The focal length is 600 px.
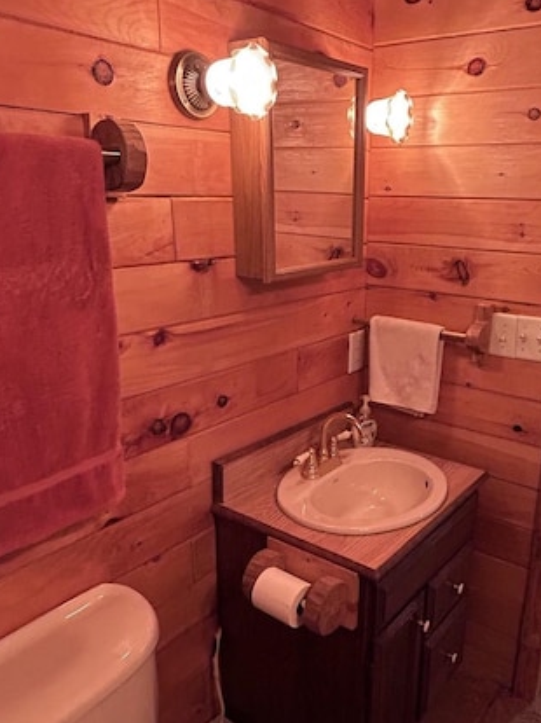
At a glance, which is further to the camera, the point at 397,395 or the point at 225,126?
the point at 397,395

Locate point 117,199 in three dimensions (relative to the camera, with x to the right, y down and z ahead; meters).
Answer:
(-0.28, -0.30, 1.20)

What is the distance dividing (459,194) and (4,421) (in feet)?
4.09

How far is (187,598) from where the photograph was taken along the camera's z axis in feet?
4.92

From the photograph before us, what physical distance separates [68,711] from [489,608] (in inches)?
51.4

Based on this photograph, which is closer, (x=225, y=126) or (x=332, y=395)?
(x=225, y=126)

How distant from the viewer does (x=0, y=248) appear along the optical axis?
3.21 feet

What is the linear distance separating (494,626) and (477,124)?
1.49 metres

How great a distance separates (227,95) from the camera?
128 centimetres

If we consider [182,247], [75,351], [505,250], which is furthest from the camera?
[505,250]

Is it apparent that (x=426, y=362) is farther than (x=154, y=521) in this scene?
Yes

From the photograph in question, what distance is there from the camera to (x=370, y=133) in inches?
69.4

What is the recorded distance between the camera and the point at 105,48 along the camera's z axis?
1.15 m

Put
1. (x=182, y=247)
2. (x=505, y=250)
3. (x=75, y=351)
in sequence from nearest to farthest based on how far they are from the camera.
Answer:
(x=75, y=351) < (x=182, y=247) < (x=505, y=250)

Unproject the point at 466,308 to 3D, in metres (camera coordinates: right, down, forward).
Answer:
(0.56, -0.15, 1.67)

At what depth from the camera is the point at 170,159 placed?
4.20ft

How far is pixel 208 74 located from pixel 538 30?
80cm

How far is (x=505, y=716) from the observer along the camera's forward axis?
5.68 ft

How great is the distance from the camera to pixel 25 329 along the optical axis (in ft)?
3.37

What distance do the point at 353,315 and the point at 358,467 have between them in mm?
466

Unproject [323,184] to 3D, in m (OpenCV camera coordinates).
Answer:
(0.15, -0.46, 1.62)

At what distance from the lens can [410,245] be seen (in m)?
1.76

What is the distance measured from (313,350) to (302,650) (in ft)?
2.58
